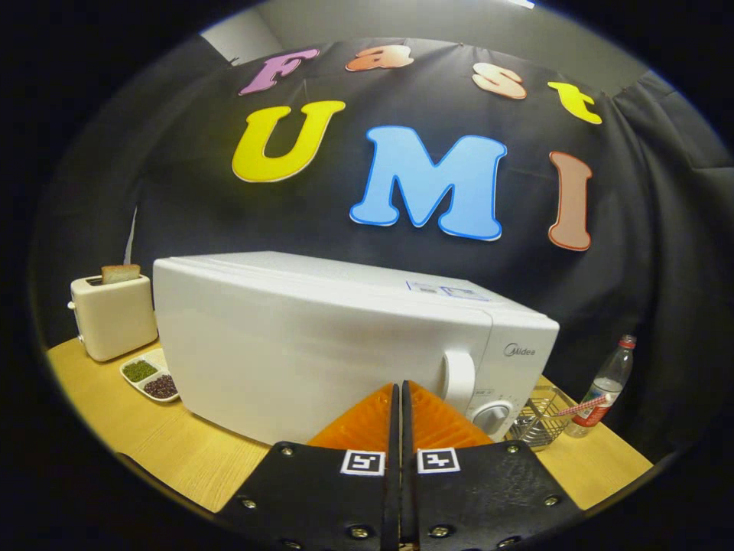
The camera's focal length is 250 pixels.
Measured point to point, the round knob at x=492, y=417 and the white microwave at x=331, y=337 are 16 cm apart.
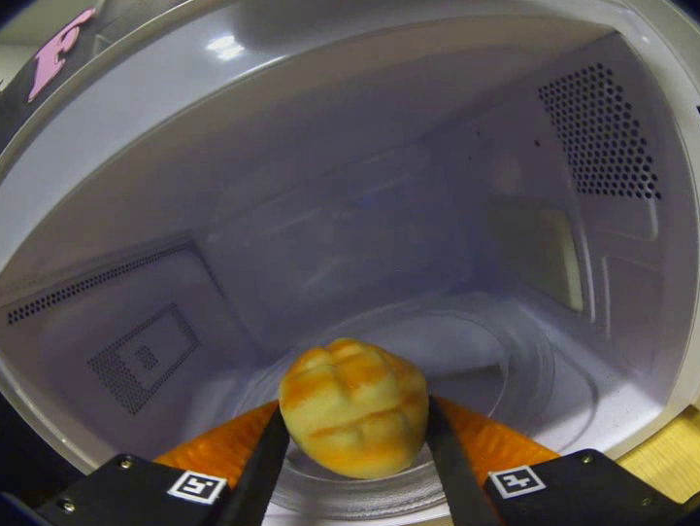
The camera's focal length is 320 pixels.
Measured point to point, the bread roll at x=353, y=408 and the point at x=221, y=489 are 6 cm apart.
